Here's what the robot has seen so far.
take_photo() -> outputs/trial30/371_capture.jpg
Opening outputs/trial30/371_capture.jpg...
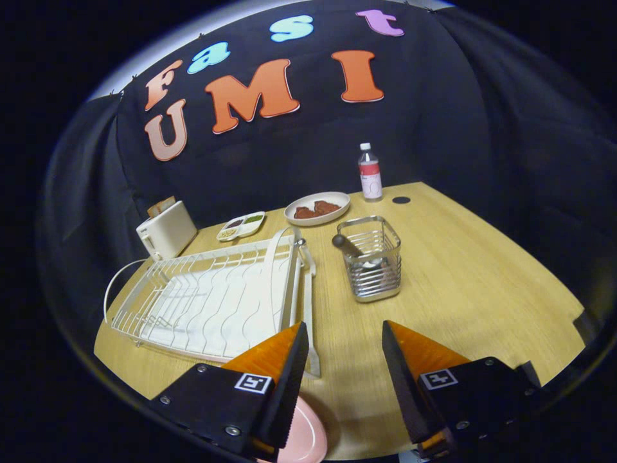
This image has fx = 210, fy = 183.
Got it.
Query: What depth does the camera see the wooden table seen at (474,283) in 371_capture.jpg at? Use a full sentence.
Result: The camera sees the wooden table seen at (474,283) in 371_capture.jpg at a depth of 22.0 cm.
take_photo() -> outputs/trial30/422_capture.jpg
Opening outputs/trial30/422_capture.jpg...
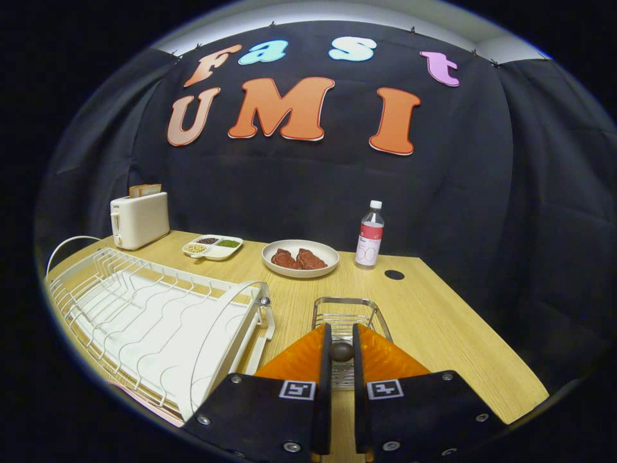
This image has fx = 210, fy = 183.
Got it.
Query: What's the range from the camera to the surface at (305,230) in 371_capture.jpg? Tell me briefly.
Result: The surface at (305,230) in 371_capture.jpg sits 53.1 cm from the camera.
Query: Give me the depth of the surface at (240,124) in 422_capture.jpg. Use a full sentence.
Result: The image puts the surface at (240,124) in 422_capture.jpg at a depth of 65.0 cm.
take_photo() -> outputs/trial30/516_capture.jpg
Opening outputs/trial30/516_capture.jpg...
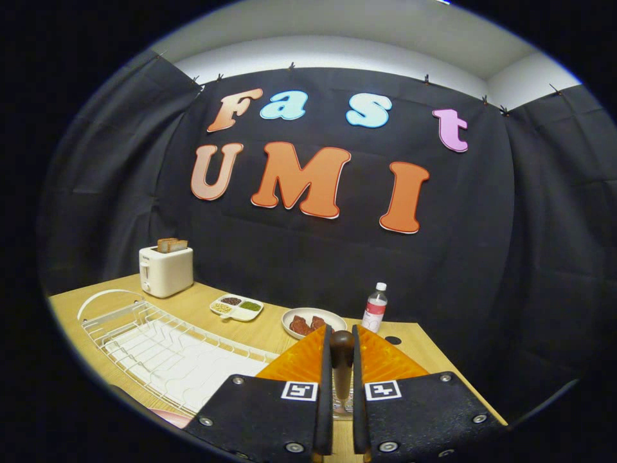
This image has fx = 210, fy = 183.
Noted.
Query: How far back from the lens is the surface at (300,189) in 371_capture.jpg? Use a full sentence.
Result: The distance from the camera to the surface at (300,189) in 371_capture.jpg is 78.0 cm.
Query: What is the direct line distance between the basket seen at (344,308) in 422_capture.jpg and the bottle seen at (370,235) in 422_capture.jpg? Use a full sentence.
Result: From the basket seen at (344,308) in 422_capture.jpg to the bottle seen at (370,235) in 422_capture.jpg it is 24.1 cm.
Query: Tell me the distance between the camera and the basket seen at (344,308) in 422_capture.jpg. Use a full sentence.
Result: Looking through the camera, the basket seen at (344,308) in 422_capture.jpg is about 33.9 cm away.
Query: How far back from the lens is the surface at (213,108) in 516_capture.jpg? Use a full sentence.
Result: The camera sees the surface at (213,108) in 516_capture.jpg at a depth of 95.3 cm.
